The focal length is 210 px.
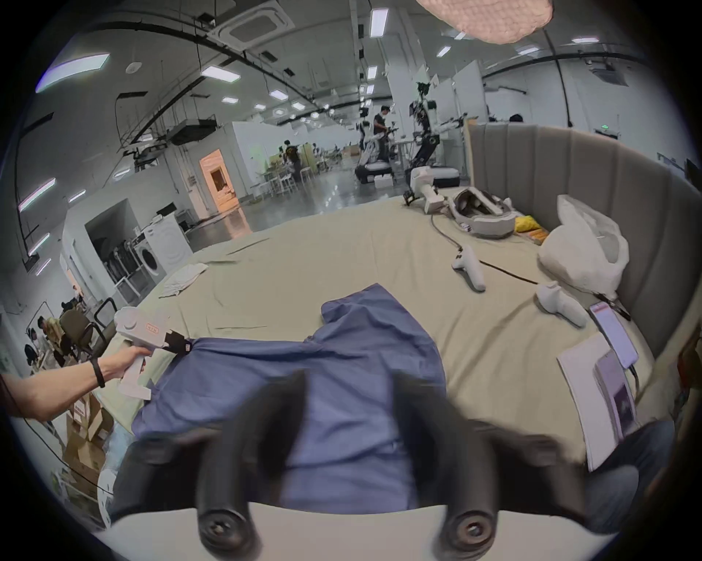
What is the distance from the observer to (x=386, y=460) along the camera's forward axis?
7.40 inches

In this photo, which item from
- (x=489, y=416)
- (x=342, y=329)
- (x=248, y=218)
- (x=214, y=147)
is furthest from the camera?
(x=214, y=147)

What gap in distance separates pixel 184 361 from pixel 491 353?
65.0 cm

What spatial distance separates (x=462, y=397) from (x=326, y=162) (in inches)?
307.78

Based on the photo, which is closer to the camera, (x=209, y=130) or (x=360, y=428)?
(x=360, y=428)

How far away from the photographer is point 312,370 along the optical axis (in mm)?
319

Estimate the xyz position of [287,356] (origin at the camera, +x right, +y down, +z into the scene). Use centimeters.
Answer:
(-11.6, 13.8, 35.0)

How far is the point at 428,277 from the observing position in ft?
1.501

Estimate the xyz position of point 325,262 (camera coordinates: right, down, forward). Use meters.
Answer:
(-0.078, -0.055, 0.616)

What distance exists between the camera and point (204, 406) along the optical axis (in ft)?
0.908

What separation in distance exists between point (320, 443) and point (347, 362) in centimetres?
13.6

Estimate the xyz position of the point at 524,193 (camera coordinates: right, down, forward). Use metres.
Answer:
(0.625, -0.315, 0.531)

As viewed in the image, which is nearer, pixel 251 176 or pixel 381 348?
pixel 381 348

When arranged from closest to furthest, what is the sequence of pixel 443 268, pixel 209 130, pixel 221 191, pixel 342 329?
pixel 342 329, pixel 443 268, pixel 209 130, pixel 221 191

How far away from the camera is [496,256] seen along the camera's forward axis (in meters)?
0.452

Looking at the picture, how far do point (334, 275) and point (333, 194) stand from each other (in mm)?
3519

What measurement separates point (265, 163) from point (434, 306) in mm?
8264

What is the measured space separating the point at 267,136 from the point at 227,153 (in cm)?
167.0

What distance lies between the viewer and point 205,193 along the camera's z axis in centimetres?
610.9

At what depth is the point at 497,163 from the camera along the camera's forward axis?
635 millimetres

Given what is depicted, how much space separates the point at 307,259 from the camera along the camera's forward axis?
65.5 cm

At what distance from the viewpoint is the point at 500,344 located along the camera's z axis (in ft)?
0.908

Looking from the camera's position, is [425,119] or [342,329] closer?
[342,329]
